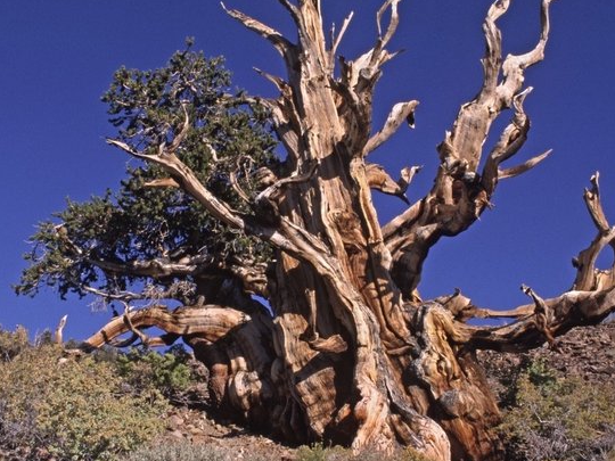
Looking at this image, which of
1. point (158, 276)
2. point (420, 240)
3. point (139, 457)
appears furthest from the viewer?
point (158, 276)

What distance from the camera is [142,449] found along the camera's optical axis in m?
9.31

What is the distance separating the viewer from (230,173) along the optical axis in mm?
13552

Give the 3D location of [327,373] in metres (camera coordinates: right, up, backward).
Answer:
(0.29, -2.07, -12.82)

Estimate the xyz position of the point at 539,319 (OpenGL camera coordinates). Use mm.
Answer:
(3251, -1245, -12425)

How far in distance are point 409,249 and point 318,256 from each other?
1.45 m

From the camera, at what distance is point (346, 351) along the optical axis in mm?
12774

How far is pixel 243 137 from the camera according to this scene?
17370 millimetres

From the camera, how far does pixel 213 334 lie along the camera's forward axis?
14.7 metres

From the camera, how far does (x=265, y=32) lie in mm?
14689

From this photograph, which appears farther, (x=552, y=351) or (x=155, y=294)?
(x=552, y=351)

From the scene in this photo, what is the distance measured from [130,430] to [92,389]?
0.80m

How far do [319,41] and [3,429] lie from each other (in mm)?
7563

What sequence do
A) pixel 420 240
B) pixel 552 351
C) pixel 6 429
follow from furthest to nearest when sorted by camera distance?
pixel 552 351
pixel 420 240
pixel 6 429

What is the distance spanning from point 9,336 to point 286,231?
5.15m

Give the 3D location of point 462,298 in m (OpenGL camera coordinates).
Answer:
(2.37, -1.04, -13.49)

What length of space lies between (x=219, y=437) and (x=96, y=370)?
2.34 meters

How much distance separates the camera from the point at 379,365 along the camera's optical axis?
481 inches

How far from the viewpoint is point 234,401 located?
46.2ft

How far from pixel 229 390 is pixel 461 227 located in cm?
453

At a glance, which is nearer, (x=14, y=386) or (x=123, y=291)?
(x=14, y=386)

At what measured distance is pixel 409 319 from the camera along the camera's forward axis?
12899mm

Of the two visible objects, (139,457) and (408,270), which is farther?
(408,270)
